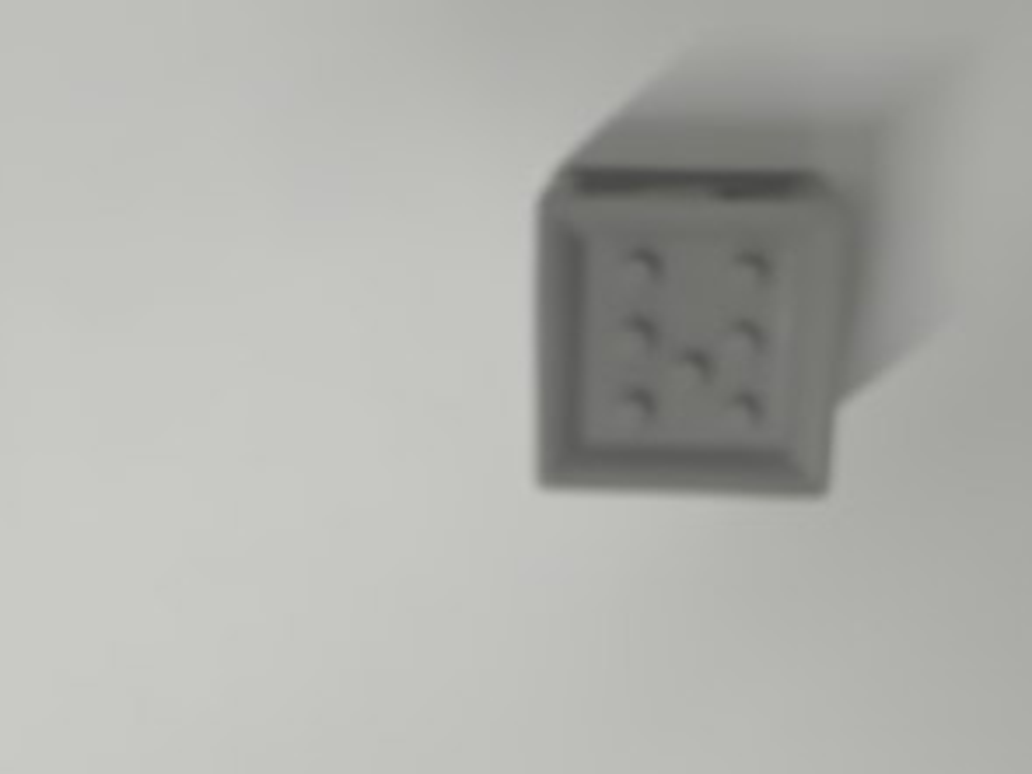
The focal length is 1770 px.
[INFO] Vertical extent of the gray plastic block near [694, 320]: 2.0 in.
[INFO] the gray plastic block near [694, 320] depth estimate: 12.5 in.
